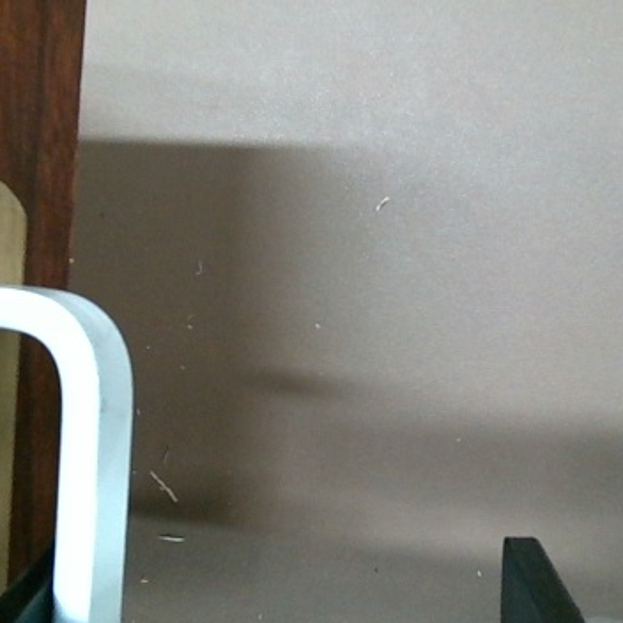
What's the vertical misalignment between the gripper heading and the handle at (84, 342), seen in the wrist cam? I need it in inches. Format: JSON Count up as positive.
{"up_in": 2.3}
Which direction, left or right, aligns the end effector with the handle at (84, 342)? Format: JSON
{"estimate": "left"}
